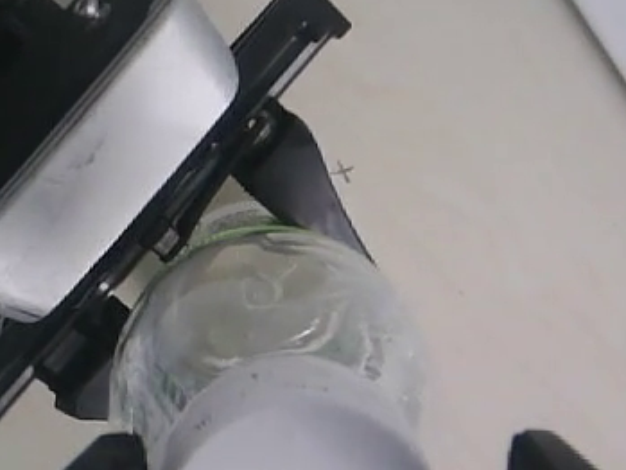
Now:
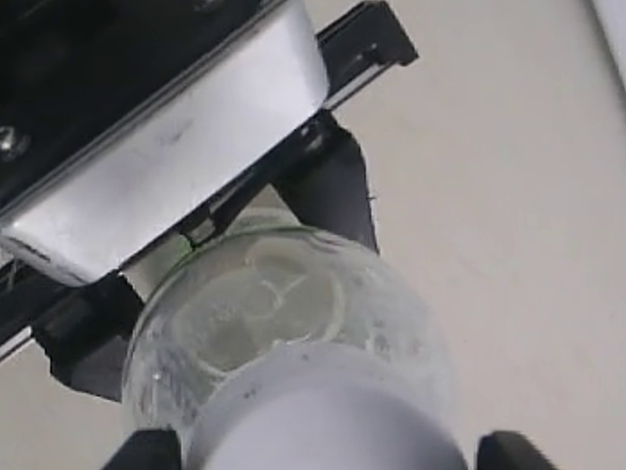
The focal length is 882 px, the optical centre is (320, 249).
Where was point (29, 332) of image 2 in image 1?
[31, 372]
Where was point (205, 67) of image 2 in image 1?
[103, 84]
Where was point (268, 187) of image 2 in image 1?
[228, 183]
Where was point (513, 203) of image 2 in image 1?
[491, 145]
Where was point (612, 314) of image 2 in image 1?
[613, 235]
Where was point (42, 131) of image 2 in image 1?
out of view
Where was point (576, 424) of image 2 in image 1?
[599, 350]
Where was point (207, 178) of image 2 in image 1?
[134, 191]
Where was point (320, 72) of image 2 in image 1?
[225, 65]
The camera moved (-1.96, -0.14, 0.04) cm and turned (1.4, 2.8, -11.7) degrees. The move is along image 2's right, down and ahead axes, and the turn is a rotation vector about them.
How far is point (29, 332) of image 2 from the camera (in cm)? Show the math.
Match in image 1: (31, 372)
Lens distortion: small
With the camera's turn undone = (31, 372) rotated by (-1.4, -2.8, 11.7) degrees = (-40, 329)
Shift in x = -40 − 29 = -69 px
Pixels from centre = -40 − 320 = -360 px
Depth = (focal length × move right − pixels from centre × move ahead) / shift = (882 × (-1.96) − (-360) × 0.04) / (-69) = (-1728.72 − (-14.4)) / (-69) = -1714.32 / (-69) = 24.8 cm
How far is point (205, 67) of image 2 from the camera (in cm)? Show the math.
Match in image 1: (103, 84)
Lens distortion: small
With the camera's turn undone = (103, 84) rotated by (-1.4, -2.8, 11.7) degrees = (94, 59)
Shift in x = 94 − 205 = -111 px
Pixels from centre = 94 − 320 = -226 px
Depth = (focal length × move right − pixels from centre × move ahead) / shift = (882 × (-1.96) − (-226) × 0.04) / (-111) = (-1728.72 − (-9.04)) / (-111) = -1719.68 / (-111) = 15.5 cm
